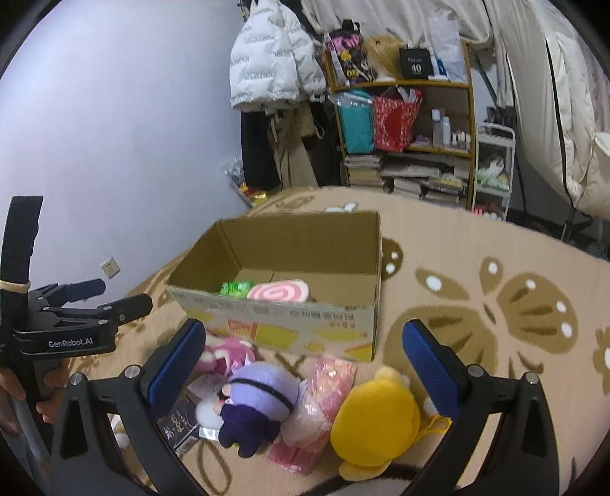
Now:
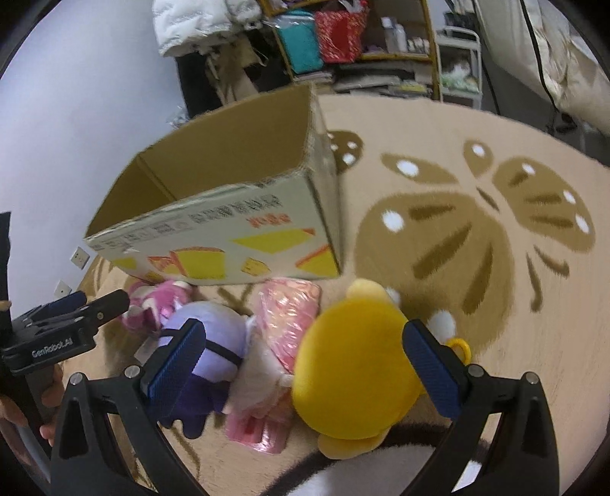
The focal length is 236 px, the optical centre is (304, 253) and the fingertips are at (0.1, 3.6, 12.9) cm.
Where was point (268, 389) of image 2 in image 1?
[312, 430]
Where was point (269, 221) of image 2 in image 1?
[342, 325]
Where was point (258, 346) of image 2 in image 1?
[309, 400]
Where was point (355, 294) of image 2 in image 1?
[381, 375]
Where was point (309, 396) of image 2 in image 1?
[343, 435]
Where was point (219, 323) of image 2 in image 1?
[283, 381]
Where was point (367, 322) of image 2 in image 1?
[387, 394]
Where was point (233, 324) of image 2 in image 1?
[292, 383]
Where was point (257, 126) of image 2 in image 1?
[329, 234]
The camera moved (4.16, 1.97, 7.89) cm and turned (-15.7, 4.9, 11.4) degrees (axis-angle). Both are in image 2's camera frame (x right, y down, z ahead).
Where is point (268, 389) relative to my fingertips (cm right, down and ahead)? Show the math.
Match in image 1: (312, 430)
Lens distortion: too large to triangulate
Depth ≈ 12.9 cm
Right of the camera ≈ -2.2 cm
Down from the camera ≈ 8.6 cm
Offset = (right, down, depth) − fingertips = (-2.2, 8.6, 12.9) − (0.1, 3.6, 12.9) = (-2.3, 5.0, 0.0) cm
Between the fingers? no
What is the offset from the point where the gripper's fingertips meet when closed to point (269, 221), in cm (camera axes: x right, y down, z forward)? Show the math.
Match in image 1: (342, 325)
Lens distortion: small
With the camera's turn undone = (342, 325) rotated by (15.7, -4.9, -11.4) degrees = (327, 252)
Disparity in x = 327 − 269 = 58 px
Pixels from centre = 327 − 304 = 23 px
Depth = (focal length × move right − pixels from centre × move ahead) / disparity = (236 × 4.16 − 23 × 7.89) / 58 = (981.76 − 181.47) / 58 = 800.29 / 58 = 13.8 cm
Right of the camera = (x − centre x) × depth / focal length = (269 − 304) × 13.8 / 236 = -2.0 cm
Down from the camera = (y − centre y) × depth / focal length = (221 − 253) × 13.8 / 236 = -1.9 cm
Offset = (right, down, depth) − fingertips = (-2.0, -1.9, 13.8) − (0.1, 3.6, 12.9) = (-2.1, -5.5, 0.9) cm
Between the fingers? no
